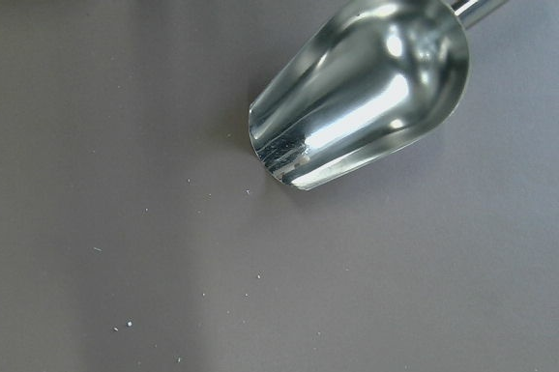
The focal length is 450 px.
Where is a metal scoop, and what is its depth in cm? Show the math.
Location: (361, 92)
Endpoints: (324, 25), (431, 130)
Size in pixels = √((431 - 324)² + (130 - 25)²) = 150 px
Actual size ≈ 9.8 cm
Distance from the camera = focal length · actual size / size in pixels = 450 · 9.8 / 150 = 29.4 cm
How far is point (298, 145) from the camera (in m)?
0.308
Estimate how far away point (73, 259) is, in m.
0.331
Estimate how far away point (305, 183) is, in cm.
31.4
